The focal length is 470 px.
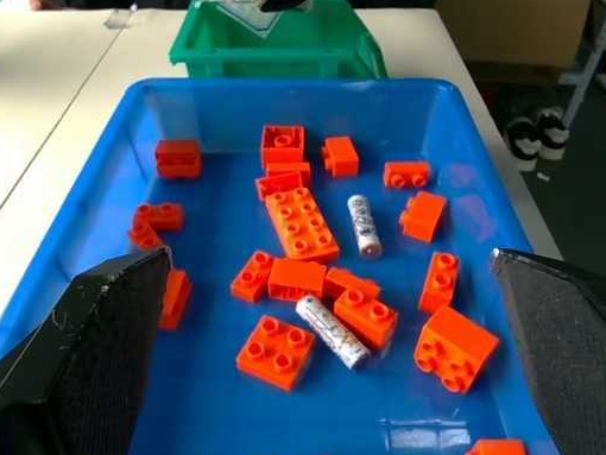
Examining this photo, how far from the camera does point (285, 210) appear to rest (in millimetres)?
292

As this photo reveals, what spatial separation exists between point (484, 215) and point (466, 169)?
4.0 centimetres

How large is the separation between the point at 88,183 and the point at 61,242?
0.138 feet

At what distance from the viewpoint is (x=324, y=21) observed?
415 millimetres

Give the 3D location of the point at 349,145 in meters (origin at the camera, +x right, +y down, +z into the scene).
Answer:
(0.034, -0.059, 0.340)

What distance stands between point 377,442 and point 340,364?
40 millimetres

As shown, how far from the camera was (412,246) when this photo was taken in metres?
0.289

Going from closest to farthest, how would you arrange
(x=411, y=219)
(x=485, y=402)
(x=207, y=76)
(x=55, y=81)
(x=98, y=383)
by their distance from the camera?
(x=98, y=383) < (x=485, y=402) < (x=411, y=219) < (x=207, y=76) < (x=55, y=81)

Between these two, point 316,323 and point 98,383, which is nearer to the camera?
point 98,383

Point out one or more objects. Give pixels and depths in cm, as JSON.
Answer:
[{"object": "blue bin among orange bricks", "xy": [302, 223], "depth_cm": 28.9}]

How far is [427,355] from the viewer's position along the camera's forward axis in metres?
0.225

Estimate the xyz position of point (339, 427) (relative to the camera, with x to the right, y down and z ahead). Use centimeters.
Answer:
(1.6, 9.0, 21.1)

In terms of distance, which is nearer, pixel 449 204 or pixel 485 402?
pixel 485 402

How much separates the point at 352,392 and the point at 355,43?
32.2cm

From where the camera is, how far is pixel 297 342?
22.6cm

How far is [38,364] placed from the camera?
5.8cm

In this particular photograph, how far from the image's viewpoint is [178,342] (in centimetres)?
23.7

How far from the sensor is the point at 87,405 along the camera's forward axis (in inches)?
2.41
